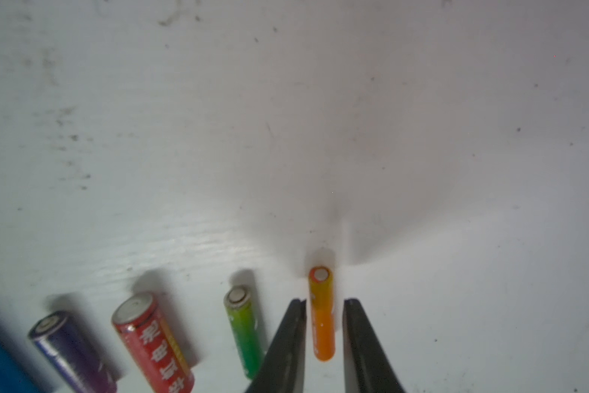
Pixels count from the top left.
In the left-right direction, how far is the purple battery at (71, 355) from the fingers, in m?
It's 0.091 m to the left.

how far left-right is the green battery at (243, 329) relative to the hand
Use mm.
29 mm to the left or so.

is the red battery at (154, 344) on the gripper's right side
no

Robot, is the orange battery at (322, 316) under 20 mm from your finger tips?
yes

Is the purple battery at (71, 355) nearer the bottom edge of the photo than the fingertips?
Yes.

